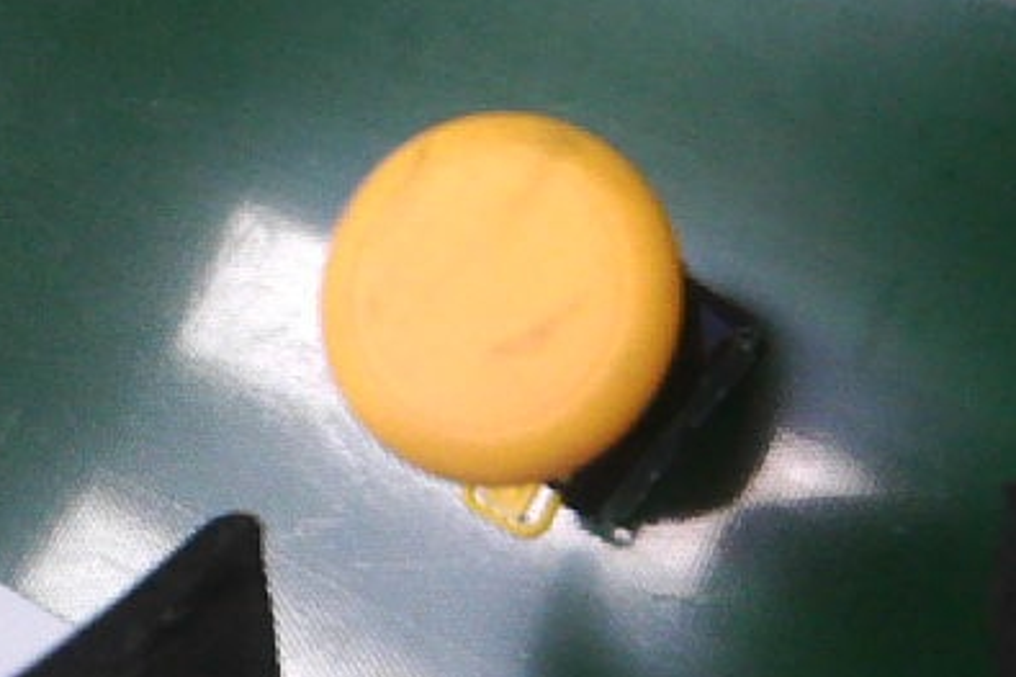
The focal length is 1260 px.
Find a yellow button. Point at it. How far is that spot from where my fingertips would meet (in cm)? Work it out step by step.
Where the fingertips would meet: at (654, 601), depth ≈ 11.7 cm
Yellow button: at (502, 289), depth ≈ 12.7 cm
Ahead = object depth − fingertip depth = 12.7 − 11.7 = 1.0 cm
Right of the fingertips ≈ -1.5 cm
Down from the fingertips ≈ -2.8 cm
Distance = √(ahead² + right² + down²) = √(1.0² + (-1.5)² + (-2.8)²) = 3.3 cm
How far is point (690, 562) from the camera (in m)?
0.189
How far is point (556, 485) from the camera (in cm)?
15.4
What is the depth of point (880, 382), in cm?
19.0
